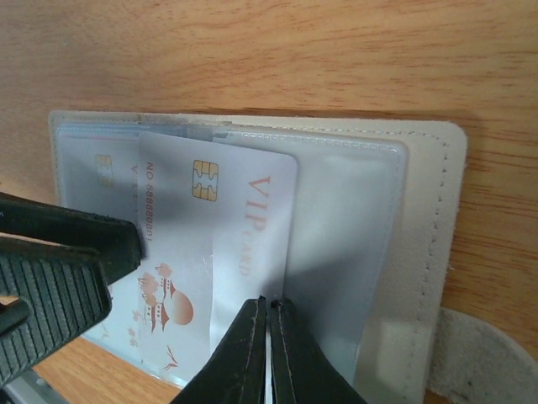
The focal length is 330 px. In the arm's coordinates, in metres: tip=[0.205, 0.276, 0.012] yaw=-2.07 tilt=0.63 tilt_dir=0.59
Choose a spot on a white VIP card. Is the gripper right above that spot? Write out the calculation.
White VIP card: pixel (215, 202)
Going straight down, the gripper lands at: (268, 316)
Error right in the image ≈ -0.017 m
Error up in the image ≈ 0.033 m
Image right, in the arm's axes = (cos(yaw), sin(yaw)) = (cos(-2.07), sin(-2.07)) = (-0.479, -0.878)
Image up, in the arm's axes = (-sin(yaw), cos(yaw)) = (0.878, -0.479)
Move = error right * image right + error up * image up = -0.017 * (-0.479, -0.878) + 0.033 * (0.878, -0.479) = (0.037, -0.001) m
New position = tip + move = (0.205, 0.276) + (0.037, -0.001) = (0.242, 0.275) m
Length of the move = sqrt(0.037^2 + (-0.001)^2) = 0.037 m
Lined up (within 0.02 m)? 0.037 >= 0.02, so no
